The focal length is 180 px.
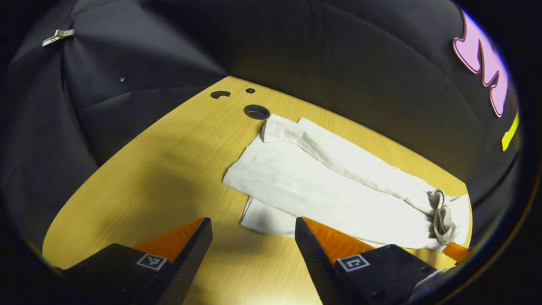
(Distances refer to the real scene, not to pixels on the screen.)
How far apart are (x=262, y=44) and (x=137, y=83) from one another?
0.36 meters

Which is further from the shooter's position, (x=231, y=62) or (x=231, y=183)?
(x=231, y=62)

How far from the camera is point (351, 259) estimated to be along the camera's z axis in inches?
2.83

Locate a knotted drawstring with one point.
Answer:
(440, 216)

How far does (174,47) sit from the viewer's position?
1.080 ft

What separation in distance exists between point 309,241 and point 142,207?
7.02 inches

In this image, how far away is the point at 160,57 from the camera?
1.092ft

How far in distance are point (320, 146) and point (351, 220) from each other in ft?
0.47

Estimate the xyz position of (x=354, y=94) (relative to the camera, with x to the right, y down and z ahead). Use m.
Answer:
(0.198, -0.149, 0.360)

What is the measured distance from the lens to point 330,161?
279 mm

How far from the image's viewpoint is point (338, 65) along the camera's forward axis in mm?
307

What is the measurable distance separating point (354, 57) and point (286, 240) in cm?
36.9

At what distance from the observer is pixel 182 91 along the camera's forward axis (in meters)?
0.44

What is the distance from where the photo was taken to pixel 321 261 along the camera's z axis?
8.3 cm

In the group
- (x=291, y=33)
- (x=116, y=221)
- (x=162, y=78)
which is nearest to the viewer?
(x=116, y=221)

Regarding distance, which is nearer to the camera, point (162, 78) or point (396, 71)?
point (396, 71)

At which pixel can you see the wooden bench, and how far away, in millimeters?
[162, 172], 198 millimeters

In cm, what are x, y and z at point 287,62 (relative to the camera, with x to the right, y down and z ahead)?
(4.1, -22.5, 34.5)

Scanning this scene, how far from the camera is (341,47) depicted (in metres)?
0.27
